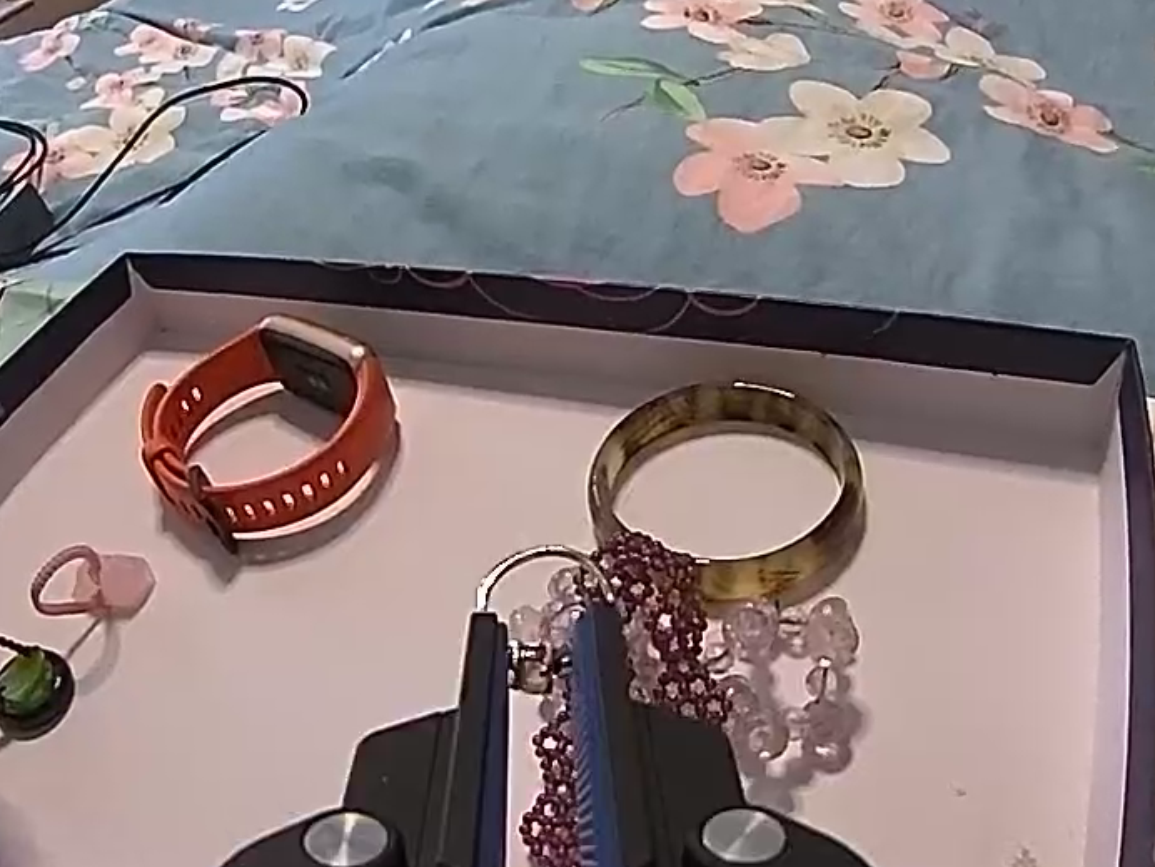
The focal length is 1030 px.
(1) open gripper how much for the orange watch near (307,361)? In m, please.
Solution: 0.064
